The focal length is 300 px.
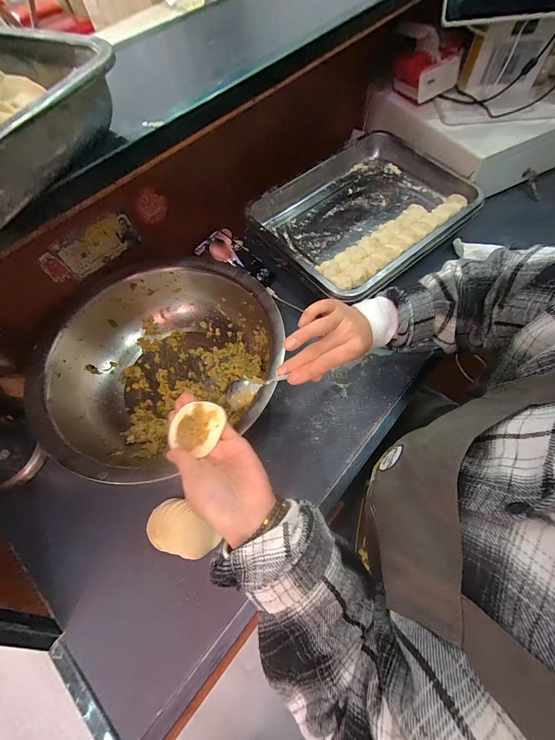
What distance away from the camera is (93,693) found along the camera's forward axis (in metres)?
0.322

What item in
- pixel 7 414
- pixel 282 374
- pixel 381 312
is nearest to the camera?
pixel 282 374

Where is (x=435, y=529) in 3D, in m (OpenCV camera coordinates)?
(0.118, 0.120, 0.212)

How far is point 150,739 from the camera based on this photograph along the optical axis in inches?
11.77

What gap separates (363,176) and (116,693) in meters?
0.927

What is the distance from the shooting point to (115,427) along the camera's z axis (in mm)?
440

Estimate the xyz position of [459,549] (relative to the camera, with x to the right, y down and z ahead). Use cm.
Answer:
(12.3, 12.1, 19.0)

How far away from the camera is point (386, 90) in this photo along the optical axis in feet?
2.133

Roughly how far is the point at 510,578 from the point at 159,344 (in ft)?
1.756

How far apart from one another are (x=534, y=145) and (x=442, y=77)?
0.752 feet

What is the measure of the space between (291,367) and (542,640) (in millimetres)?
262

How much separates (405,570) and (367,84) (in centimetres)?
85.8

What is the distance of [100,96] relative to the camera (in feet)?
0.830

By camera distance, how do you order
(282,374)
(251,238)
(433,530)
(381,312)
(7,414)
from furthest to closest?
(251,238) → (7,414) → (381,312) → (282,374) → (433,530)

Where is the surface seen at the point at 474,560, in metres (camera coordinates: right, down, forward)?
(0.131, 0.127, 0.187)

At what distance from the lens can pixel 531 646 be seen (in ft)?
0.454

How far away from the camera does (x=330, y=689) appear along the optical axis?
0.220 m

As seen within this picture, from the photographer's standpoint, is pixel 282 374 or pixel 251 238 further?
pixel 251 238

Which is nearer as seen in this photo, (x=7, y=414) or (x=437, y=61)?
(x=7, y=414)

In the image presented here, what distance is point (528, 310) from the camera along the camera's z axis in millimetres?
290

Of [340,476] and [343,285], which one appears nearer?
[340,476]

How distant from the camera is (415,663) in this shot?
0.573 feet

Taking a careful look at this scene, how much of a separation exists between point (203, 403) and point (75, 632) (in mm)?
328
